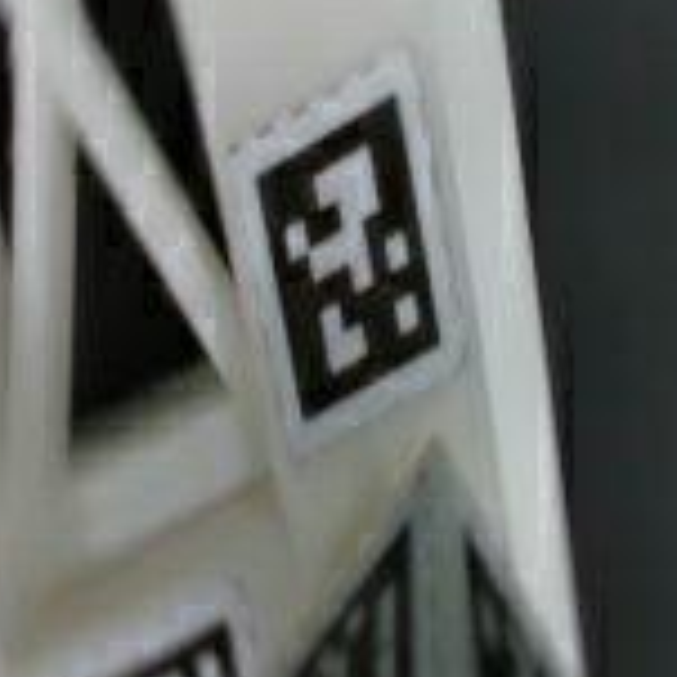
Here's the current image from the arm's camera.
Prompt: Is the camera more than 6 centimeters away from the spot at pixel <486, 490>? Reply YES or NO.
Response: YES

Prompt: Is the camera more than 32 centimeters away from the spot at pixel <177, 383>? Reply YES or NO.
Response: NO

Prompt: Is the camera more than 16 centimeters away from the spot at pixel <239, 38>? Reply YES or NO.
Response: NO

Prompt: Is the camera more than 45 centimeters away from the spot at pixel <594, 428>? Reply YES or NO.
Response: NO

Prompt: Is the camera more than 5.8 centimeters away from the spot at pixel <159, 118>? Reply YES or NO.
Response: YES

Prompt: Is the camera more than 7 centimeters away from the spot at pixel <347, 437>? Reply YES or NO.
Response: YES

